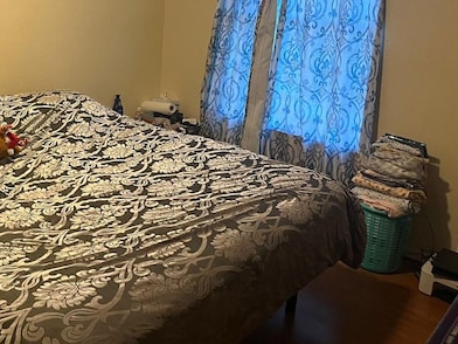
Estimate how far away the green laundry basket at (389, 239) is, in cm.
306.2
